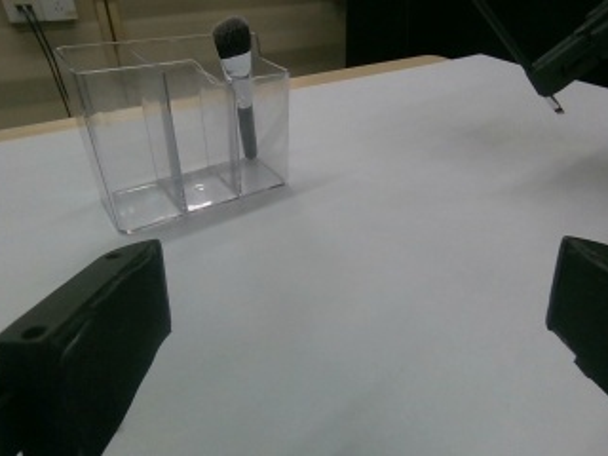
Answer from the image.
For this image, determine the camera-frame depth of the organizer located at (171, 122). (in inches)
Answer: That's 9.6 inches.
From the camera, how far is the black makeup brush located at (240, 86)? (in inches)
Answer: Close to 10.1 inches.
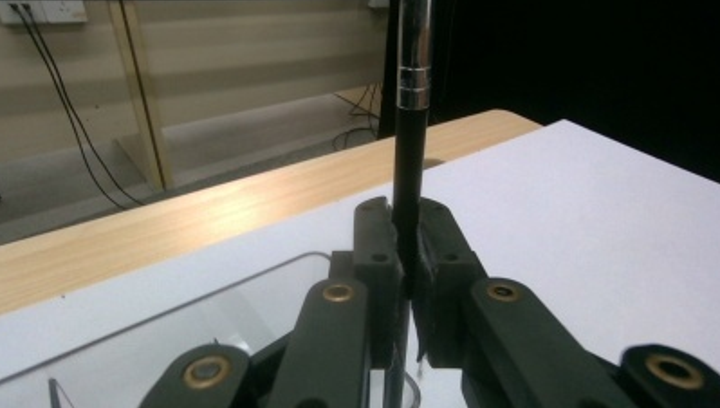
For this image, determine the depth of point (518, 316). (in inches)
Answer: That's 2.5 inches.
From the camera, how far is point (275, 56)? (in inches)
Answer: Close to 57.1 inches.
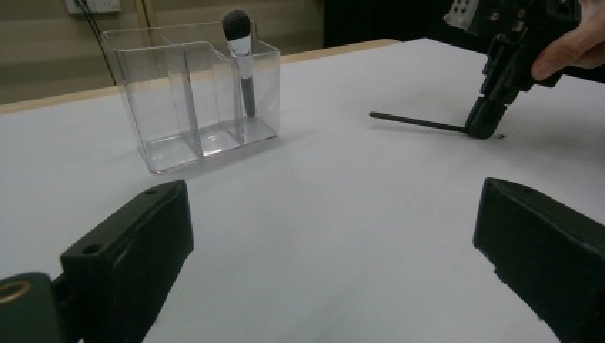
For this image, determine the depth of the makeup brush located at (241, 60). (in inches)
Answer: That's 9.9 inches.
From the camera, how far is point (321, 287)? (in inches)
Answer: Close to 7.2 inches.
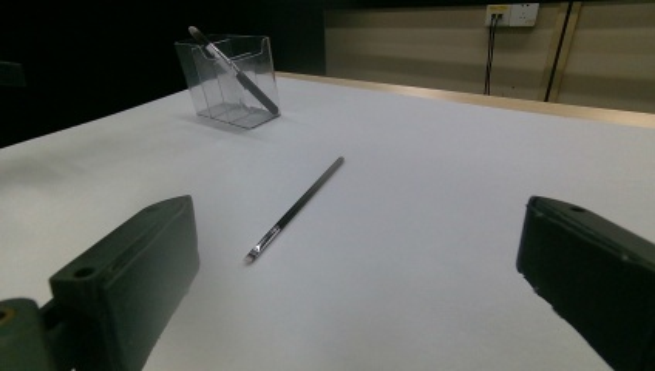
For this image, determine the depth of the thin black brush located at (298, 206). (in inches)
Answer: That's 10.8 inches.
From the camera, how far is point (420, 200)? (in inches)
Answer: Close to 10.5 inches.
